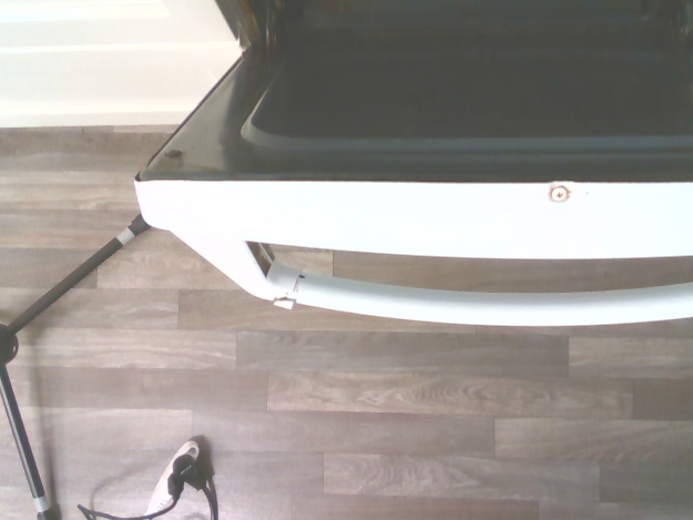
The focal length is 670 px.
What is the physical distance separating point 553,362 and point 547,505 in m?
0.232

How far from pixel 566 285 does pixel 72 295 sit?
0.843m

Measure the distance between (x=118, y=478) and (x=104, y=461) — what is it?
0.036m

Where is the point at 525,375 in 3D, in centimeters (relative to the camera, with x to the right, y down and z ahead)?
(29.6, 19.1, 112.2)

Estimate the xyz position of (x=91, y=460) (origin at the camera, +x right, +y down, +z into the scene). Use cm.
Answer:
(-42.9, 33.8, 114.4)

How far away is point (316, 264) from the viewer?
1.165 m

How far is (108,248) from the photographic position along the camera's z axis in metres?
1.135

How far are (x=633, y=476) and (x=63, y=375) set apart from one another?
0.961 m

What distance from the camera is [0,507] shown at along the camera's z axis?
1.138m

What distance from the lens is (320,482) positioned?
3.700 feet

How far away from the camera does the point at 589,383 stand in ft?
3.666

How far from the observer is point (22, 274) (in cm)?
117.4

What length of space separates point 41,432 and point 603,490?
3.080 feet

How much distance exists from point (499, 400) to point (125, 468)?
2.082ft

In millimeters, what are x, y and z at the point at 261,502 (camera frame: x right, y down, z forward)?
(-142, 404, 1130)

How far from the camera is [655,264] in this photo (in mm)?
1145

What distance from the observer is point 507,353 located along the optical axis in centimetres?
112.5

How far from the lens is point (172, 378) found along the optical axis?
1145 mm
